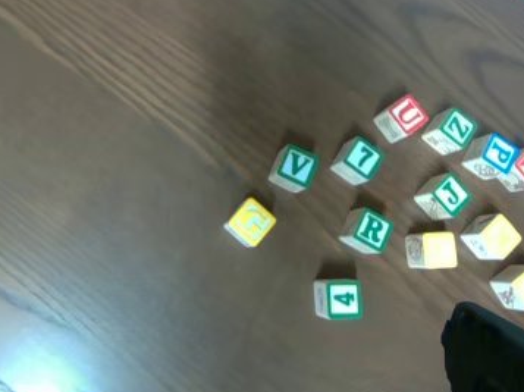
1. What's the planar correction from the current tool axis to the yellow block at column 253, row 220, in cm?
Right: 4 centimeters, down: 15 centimeters.
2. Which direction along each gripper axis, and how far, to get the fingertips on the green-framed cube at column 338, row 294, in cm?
Right: 11 centimeters, down: 20 centimeters, forward: 23 centimeters.
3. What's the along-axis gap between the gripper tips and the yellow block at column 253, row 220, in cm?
26 centimeters.
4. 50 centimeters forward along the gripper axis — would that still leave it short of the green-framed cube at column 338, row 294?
No.
